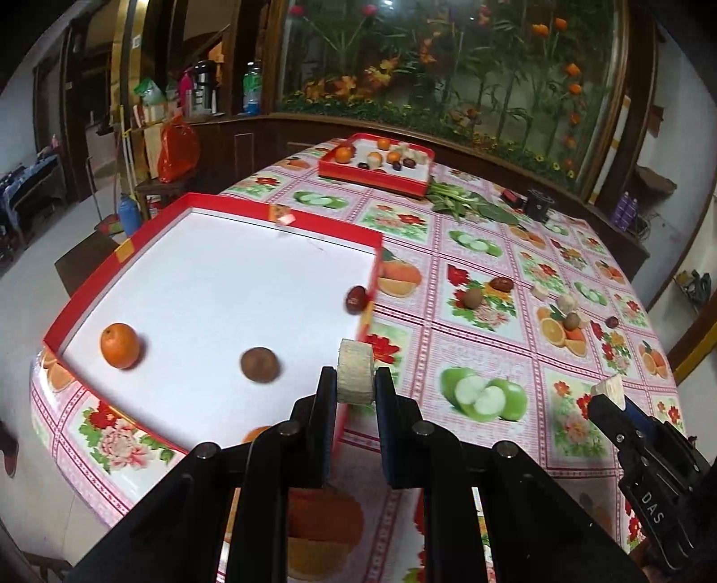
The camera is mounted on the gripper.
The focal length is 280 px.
Seen from the camera, the brown kiwi located at 260,364 lies further off than the pale sugarcane chunk located at 356,371 by about 39 mm.
For the spot at pixel 491,466 versus the red date located at 356,298, the deeper object is the red date located at 356,298.
In this image, the depth of the spot at pixel 276,358 is roughly 165 mm.
Seen from the camera, the spot at pixel 589,368 lies at a depth of 218 mm.
Between the spot at pixel 429,391 and the spot at pixel 364,357, the one that lies farther from the camera is the spot at pixel 429,391.
